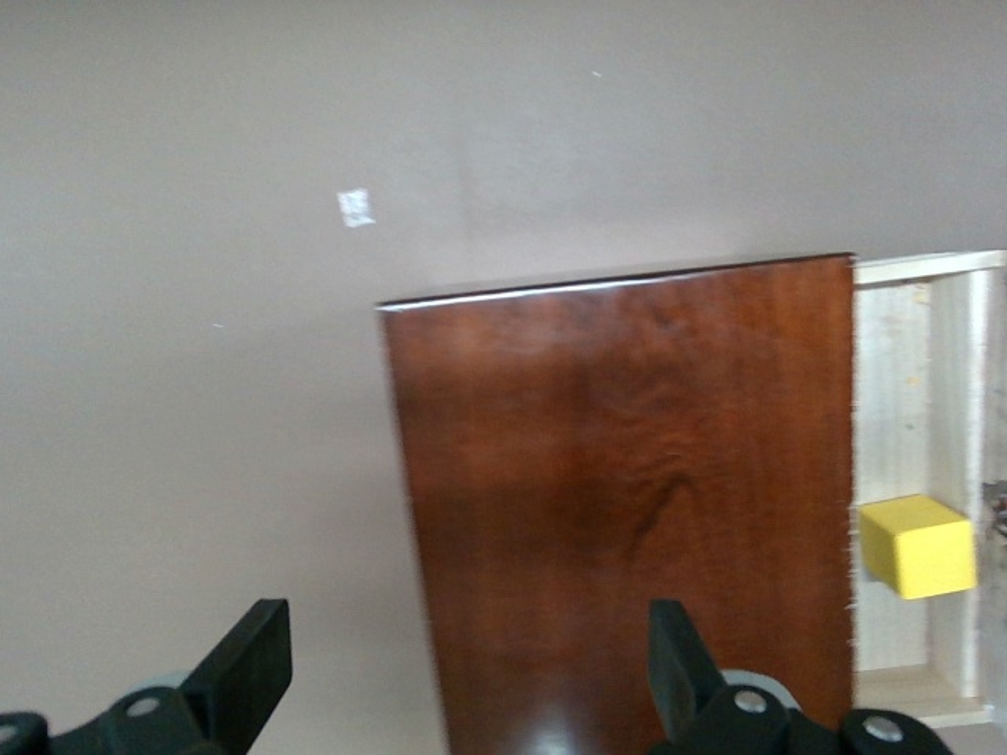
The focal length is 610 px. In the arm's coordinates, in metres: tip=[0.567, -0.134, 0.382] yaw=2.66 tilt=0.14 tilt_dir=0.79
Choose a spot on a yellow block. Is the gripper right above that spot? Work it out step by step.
Yellow block: pixel (918, 543)
Where the gripper would land: (503, 425)
Offset right in the picture ≈ 0.266 m
Offset up in the picture ≈ -0.099 m
Picture right, in the arm's axes = (cos(yaw), sin(yaw)) = (cos(2.66), sin(2.66)) = (-0.886, 0.463)
Picture up, in the arm's axes = (-sin(yaw), cos(yaw)) = (-0.463, -0.886)
Move = offset right × picture right + offset up × picture up = 0.266 × (-0.886, 0.463) + (-0.099) × (-0.463, -0.886) = (-0.190, 0.211) m
Target = tip + move = (0.567, -0.134) + (-0.190, 0.211) = (0.377, 0.077) m
Distance to move = √((-0.190)² + 0.211²) = 0.284 m
Lined up (within 0.02 m)? 0.284 ≥ 0.02, so no
